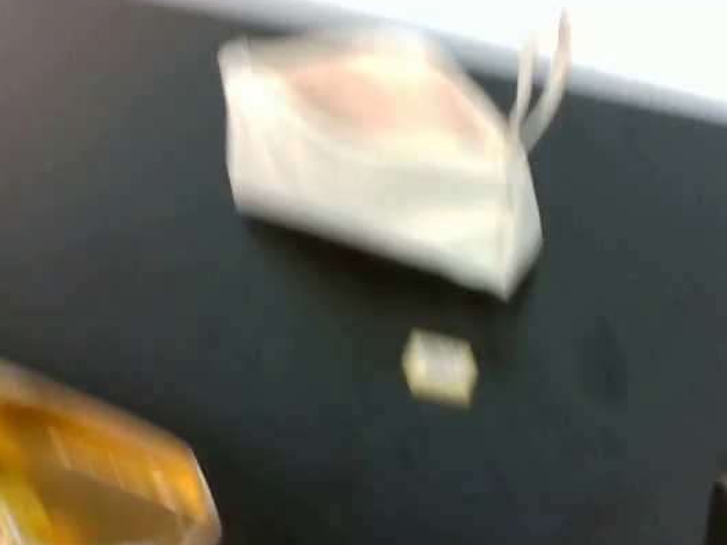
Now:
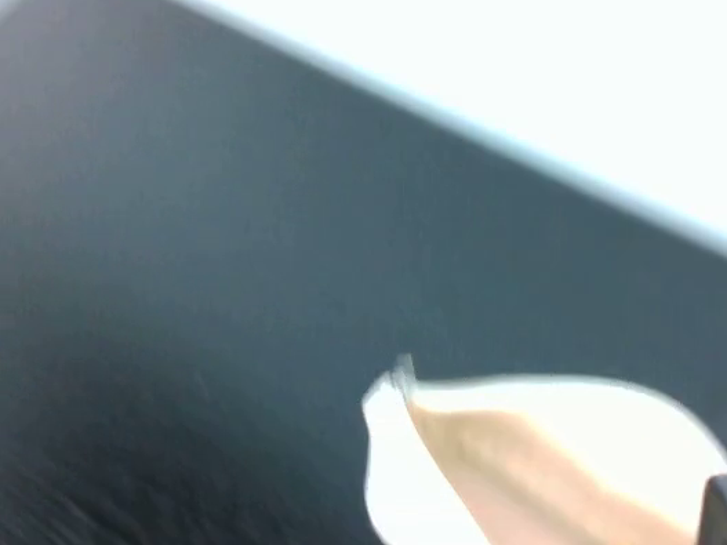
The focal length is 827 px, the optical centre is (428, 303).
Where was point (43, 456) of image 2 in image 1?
out of view
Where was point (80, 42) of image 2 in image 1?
out of view
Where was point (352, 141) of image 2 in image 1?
out of view
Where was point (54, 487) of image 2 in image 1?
out of view
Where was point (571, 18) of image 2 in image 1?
out of view
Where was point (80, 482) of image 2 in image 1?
out of view
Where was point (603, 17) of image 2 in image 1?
out of view
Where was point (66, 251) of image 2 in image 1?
out of view
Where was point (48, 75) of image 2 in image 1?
out of view
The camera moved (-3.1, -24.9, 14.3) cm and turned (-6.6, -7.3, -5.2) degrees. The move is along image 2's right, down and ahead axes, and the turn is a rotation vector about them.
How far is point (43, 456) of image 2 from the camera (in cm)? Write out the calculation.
In image 1: out of view, so can't triangulate
Estimated depth: about 37.2 cm
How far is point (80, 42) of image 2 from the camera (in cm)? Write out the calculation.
In image 1: out of view, so can't triangulate
Estimated depth: about 47.7 cm
